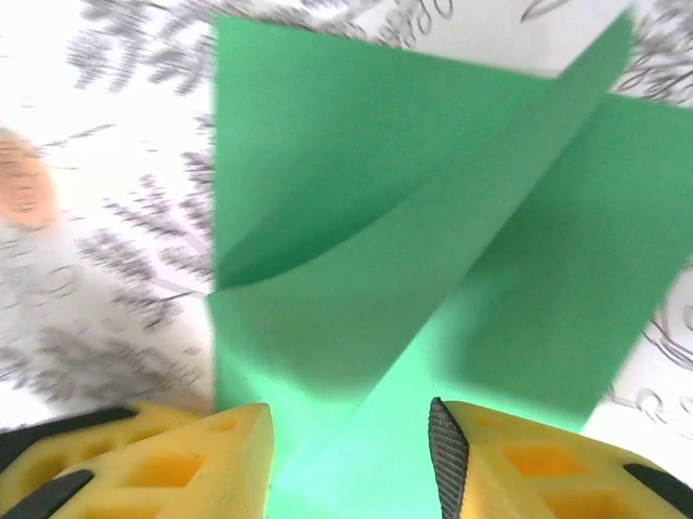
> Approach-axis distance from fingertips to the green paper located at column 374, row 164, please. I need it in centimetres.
1.5 cm.
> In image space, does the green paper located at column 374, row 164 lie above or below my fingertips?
Above.
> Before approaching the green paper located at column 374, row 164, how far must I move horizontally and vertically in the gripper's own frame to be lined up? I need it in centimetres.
0.4 cm right and 5.3 cm up.
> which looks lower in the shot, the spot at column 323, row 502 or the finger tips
The spot at column 323, row 502.
